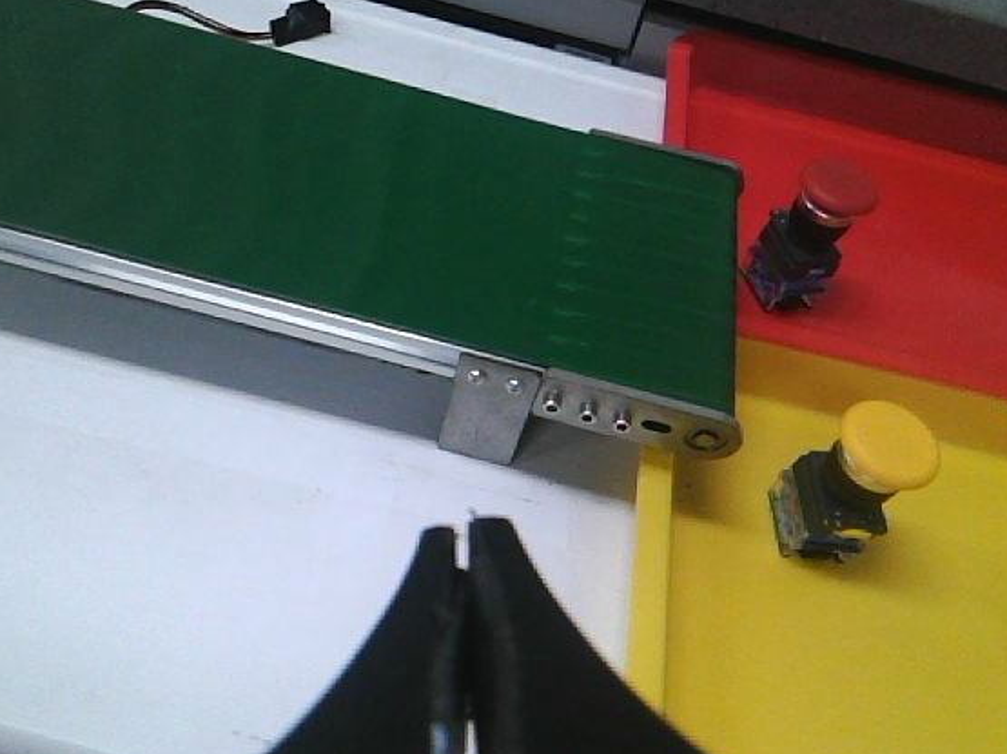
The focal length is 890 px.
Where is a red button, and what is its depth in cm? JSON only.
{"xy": [837, 187], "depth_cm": 42.3}
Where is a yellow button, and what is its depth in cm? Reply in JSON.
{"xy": [889, 446], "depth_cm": 33.7}
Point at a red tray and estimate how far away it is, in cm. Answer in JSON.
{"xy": [938, 287], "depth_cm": 50.3}
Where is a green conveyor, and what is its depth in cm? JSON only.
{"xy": [87, 142], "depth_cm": 38.0}
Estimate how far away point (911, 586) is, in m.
0.386
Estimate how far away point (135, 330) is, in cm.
41.4
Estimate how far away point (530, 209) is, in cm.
39.7
